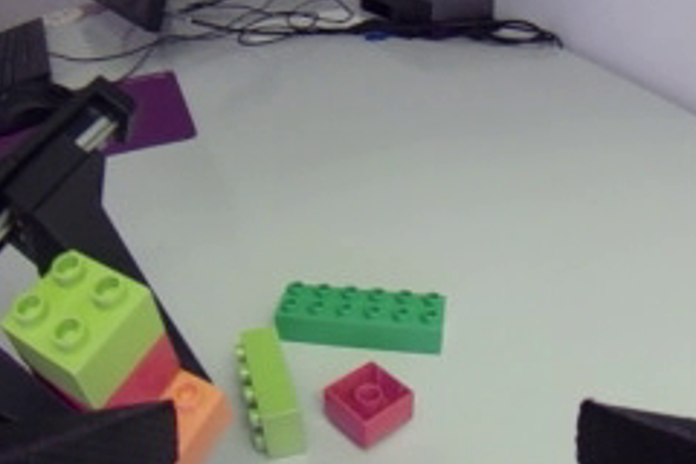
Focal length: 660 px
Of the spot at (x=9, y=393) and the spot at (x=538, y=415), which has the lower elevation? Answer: The spot at (x=538, y=415)
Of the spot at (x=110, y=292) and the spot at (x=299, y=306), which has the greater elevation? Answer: The spot at (x=110, y=292)
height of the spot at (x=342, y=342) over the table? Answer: 0.000 meters
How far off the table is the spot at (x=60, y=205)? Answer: 0.165 meters
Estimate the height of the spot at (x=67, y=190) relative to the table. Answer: 0.167 meters
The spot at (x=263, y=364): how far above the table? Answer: 0.032 meters
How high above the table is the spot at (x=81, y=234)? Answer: 0.157 meters
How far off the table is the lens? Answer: 0.252 meters
